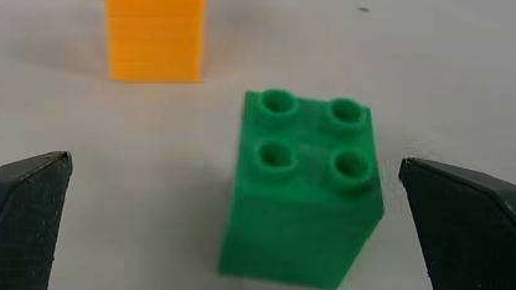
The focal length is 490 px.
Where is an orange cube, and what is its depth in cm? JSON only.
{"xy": [156, 4], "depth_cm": 15.9}
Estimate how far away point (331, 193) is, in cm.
10.3
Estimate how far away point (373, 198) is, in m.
0.102
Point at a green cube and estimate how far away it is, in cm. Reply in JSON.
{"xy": [303, 188], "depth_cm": 10.4}
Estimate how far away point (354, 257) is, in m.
0.111
